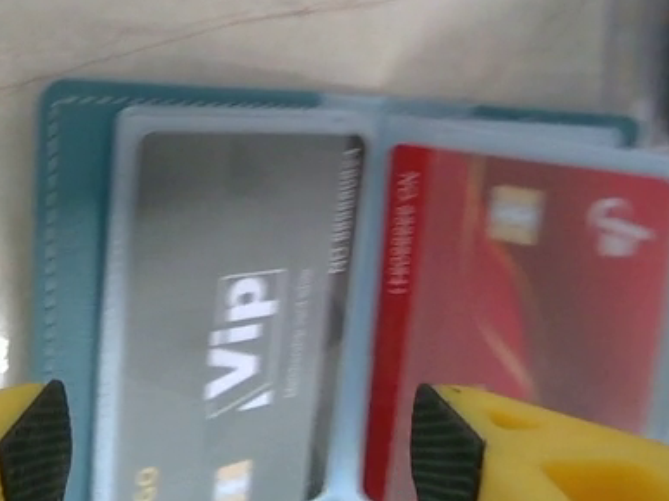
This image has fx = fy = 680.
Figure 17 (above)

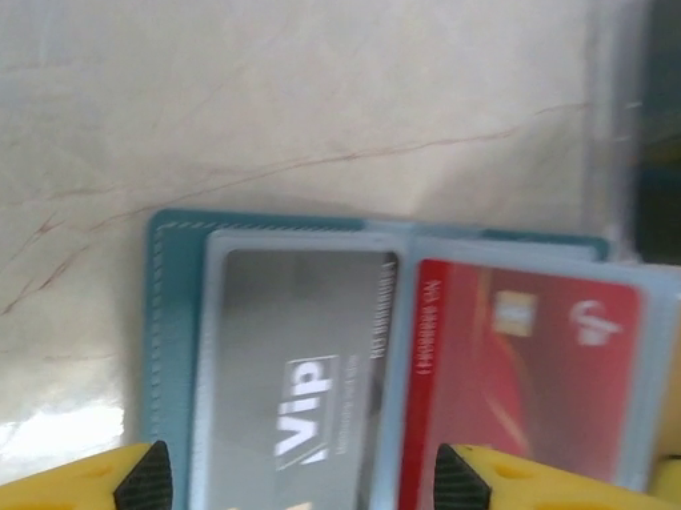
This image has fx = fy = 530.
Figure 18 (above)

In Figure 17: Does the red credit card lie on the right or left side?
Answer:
right
